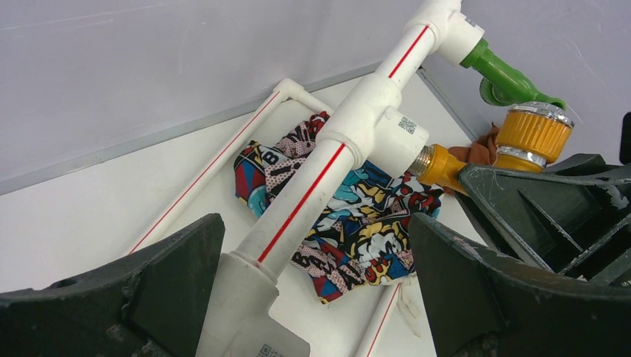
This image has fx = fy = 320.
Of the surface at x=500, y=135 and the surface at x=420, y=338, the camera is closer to the surface at x=500, y=135.
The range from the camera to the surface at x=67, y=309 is 5.6 cm.
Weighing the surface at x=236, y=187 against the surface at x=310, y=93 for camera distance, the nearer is the surface at x=236, y=187.
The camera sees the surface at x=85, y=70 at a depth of 42.2 cm.
